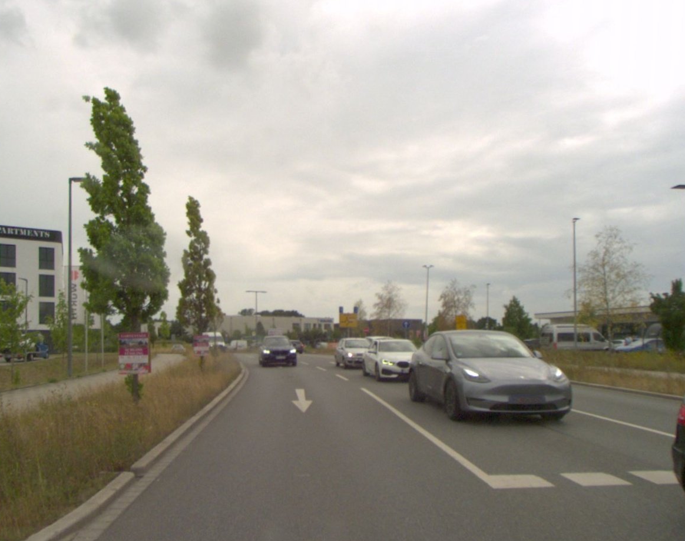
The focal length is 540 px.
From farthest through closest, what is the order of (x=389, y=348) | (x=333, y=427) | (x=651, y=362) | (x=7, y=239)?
(x=7, y=239)
(x=651, y=362)
(x=389, y=348)
(x=333, y=427)

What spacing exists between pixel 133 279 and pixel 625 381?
53.0ft

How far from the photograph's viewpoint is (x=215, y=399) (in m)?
12.8

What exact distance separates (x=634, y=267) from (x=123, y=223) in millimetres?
26473

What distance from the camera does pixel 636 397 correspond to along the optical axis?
1513 centimetres

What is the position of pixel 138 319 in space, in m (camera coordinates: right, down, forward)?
(-4.27, 1.02, 10.69)

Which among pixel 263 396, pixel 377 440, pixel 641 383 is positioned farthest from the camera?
pixel 641 383

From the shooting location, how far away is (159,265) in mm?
11010

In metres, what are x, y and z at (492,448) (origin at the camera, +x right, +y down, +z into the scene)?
(2.10, 2.56, 7.66)

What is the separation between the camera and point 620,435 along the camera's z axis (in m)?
8.75

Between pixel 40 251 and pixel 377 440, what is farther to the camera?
pixel 40 251

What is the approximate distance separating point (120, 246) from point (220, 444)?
177 inches

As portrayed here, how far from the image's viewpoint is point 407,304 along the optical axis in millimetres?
61327

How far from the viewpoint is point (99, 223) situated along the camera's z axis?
10606 mm

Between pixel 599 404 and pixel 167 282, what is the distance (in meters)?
10.5

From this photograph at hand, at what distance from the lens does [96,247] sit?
10172mm

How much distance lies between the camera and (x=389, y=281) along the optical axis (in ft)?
205

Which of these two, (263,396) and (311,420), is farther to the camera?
(263,396)

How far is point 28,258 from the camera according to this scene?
58.3 metres

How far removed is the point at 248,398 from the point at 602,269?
2316 cm

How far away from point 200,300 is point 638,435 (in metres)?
16.6

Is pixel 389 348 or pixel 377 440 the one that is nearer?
pixel 377 440

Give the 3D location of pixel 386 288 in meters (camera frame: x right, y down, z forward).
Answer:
(4.53, 2.18, 62.35)
